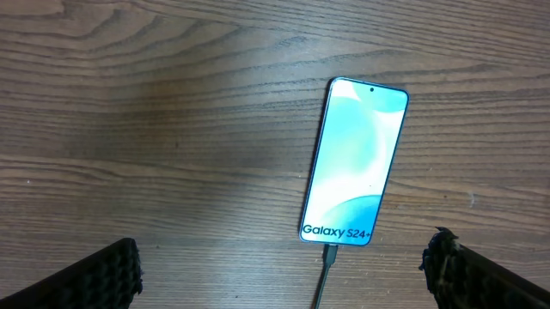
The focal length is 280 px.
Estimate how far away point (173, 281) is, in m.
0.27
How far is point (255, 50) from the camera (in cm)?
23.2
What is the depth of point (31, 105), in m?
0.22
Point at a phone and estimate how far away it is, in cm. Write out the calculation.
Location: (365, 106)
Edges: (337, 244), (370, 83)
Size in the image = √((370 - 337)² + (244 - 83)²) = 164 px
Actual size ≈ 15.6 cm
Depth = focal length · actual size / size in the image = 280 · 15.6 / 164 = 26.6 cm
